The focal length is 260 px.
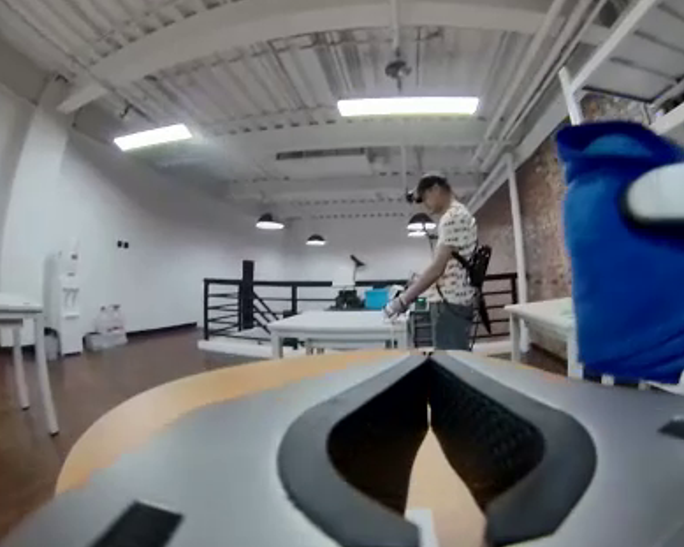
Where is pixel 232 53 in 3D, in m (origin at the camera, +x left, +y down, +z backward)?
(1.113, -1.873, -1.930)

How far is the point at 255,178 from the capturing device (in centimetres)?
463.2

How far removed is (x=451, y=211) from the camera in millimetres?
1421

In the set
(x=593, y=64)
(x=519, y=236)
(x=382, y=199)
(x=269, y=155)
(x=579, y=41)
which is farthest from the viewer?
(x=382, y=199)

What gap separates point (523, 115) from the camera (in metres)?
2.022

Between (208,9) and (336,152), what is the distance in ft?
7.207

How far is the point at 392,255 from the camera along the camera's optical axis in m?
4.669

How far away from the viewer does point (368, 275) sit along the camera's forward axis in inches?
187.96

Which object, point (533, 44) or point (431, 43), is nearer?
point (533, 44)

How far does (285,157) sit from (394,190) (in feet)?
5.848

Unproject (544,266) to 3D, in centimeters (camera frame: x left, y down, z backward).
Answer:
(-218.5, -0.1, -238.1)

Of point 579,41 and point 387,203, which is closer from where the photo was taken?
point 579,41

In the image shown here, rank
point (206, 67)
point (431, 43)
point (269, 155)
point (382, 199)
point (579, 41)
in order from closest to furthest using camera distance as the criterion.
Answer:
1. point (579, 41)
2. point (431, 43)
3. point (206, 67)
4. point (269, 155)
5. point (382, 199)

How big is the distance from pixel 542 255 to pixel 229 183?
5209 mm

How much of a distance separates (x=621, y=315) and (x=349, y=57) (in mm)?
2647

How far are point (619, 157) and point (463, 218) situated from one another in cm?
144.4

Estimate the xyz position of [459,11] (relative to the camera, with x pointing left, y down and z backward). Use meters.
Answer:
(-0.610, -1.580, -1.018)

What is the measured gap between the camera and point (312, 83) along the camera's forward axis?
232.2cm

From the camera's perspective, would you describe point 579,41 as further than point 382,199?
No

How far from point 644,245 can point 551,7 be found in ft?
6.849

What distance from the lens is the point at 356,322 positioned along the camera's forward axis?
1.595m

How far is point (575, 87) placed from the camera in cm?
71.6

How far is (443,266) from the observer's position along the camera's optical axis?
1375 millimetres
